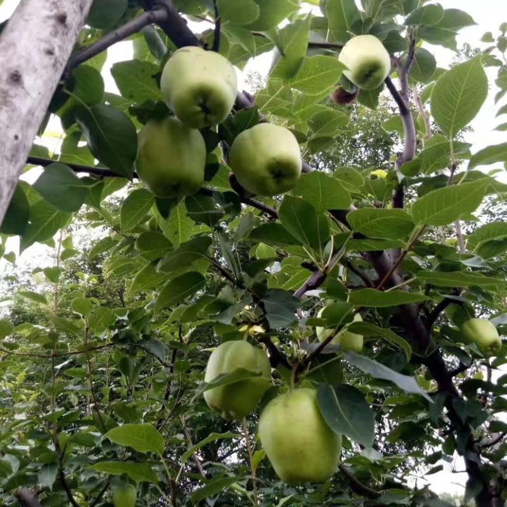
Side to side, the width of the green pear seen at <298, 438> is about 6.6cm.
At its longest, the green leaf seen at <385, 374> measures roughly 9.5cm.
